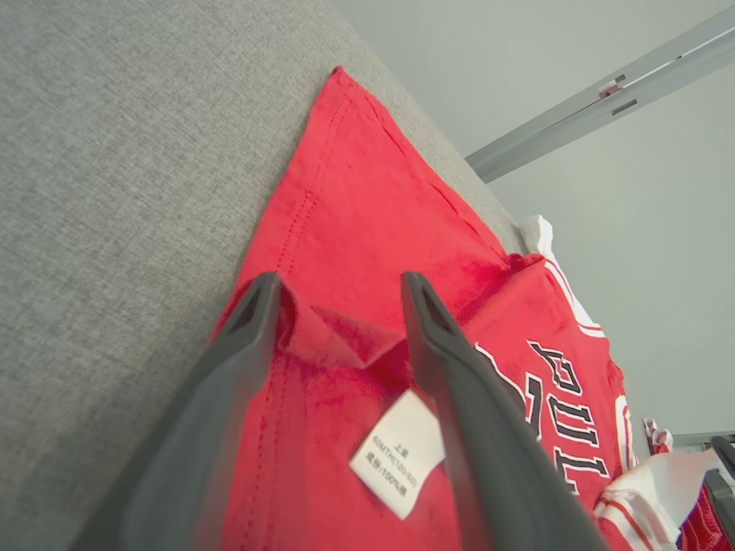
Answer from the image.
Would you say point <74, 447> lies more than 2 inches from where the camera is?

Yes

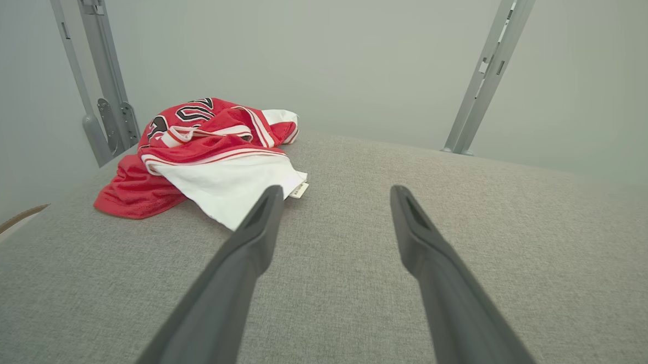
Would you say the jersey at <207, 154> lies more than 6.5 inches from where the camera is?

Yes

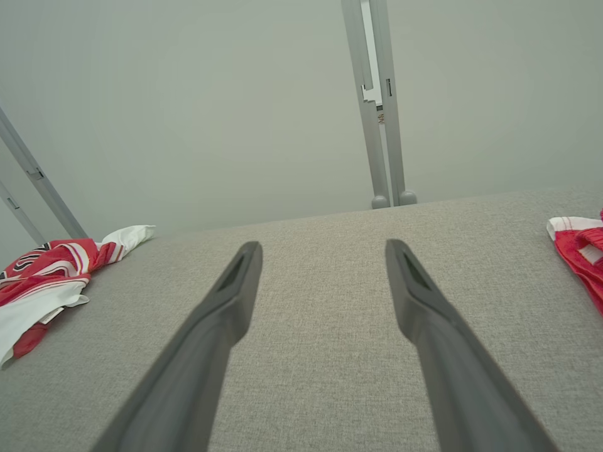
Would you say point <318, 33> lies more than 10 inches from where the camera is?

Yes

